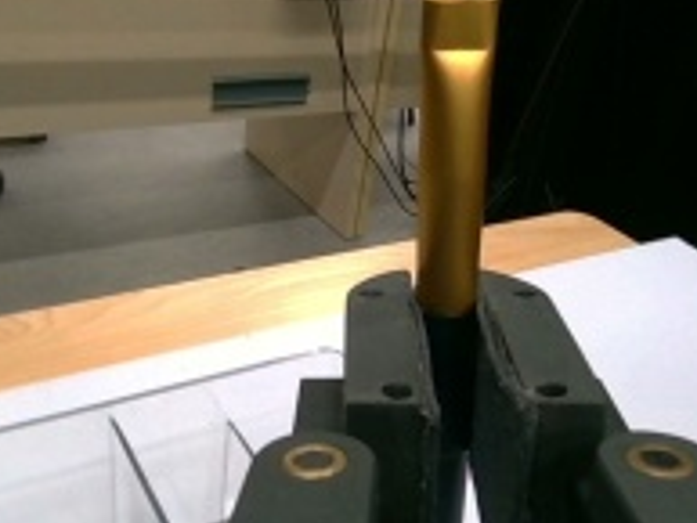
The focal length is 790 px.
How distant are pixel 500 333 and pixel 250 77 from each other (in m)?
1.52

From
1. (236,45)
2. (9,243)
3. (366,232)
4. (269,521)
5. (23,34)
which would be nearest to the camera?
(269,521)

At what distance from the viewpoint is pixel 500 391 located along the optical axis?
8.4 centimetres

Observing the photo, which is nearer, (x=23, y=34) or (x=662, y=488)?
(x=662, y=488)

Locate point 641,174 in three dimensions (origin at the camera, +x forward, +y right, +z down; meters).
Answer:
(1.566, 0.586, -0.173)

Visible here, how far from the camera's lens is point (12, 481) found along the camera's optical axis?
0.22 m

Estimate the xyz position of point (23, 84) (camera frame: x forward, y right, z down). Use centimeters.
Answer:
(133.4, -54.5, -29.6)

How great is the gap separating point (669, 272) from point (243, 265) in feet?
3.89

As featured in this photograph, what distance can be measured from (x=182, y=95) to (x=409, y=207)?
2.328 feet

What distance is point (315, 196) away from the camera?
1982 millimetres

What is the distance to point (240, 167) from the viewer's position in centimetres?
213.0

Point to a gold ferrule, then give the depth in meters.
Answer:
(453,167), 0.094 meters

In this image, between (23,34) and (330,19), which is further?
(330,19)

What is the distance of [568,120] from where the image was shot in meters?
1.56

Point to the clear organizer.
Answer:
(120, 467)

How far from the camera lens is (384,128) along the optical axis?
182.3 cm

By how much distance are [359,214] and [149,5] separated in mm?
709

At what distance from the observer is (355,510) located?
0.06m

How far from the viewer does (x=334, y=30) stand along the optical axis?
5.255 ft
